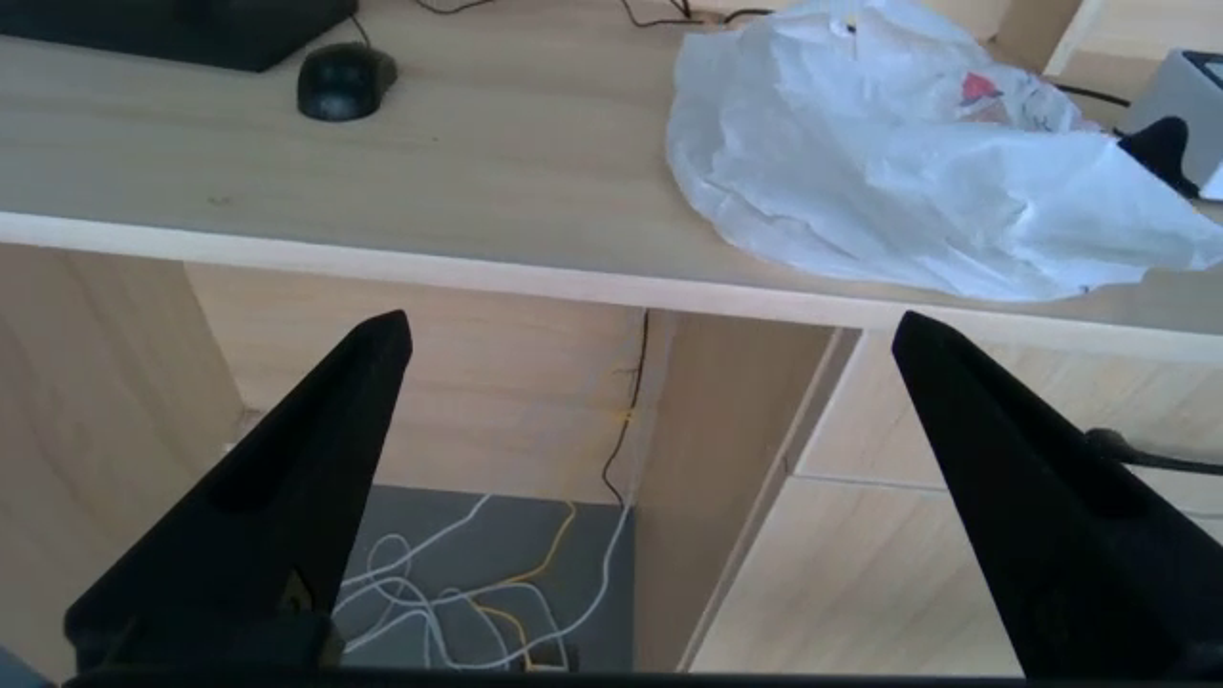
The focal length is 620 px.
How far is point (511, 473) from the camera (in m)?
1.25
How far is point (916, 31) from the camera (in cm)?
46.5
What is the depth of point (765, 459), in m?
0.45
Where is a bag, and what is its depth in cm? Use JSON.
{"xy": [918, 142], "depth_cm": 24.3}
